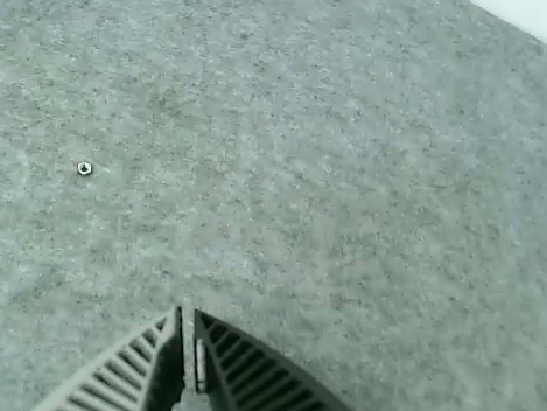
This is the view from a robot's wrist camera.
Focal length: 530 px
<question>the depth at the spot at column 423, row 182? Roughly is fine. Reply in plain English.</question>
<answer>The distance between the lens and the spot at column 423, row 182 is 26 centimeters.</answer>
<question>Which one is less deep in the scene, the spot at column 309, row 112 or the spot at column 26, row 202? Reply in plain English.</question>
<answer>Between the spot at column 26, row 202 and the spot at column 309, row 112, the nearer to the camera turns out to be the spot at column 26, row 202.</answer>
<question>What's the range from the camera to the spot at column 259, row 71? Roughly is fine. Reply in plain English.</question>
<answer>The camera is separated from the spot at column 259, row 71 by 26 centimeters.</answer>
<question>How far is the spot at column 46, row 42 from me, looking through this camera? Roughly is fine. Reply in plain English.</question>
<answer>The range from the camera to the spot at column 46, row 42 is 24 centimeters.</answer>
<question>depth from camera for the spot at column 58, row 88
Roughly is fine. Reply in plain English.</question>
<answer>The distance between the lens and the spot at column 58, row 88 is 23 centimeters.</answer>
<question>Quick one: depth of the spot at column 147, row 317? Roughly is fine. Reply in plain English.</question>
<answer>The camera is separated from the spot at column 147, row 317 by 19 centimeters.</answer>
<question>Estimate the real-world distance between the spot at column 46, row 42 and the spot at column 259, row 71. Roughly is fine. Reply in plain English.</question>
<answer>The spot at column 259, row 71 lies at a distance from the spot at column 46, row 42 of about 10 centimeters.</answer>
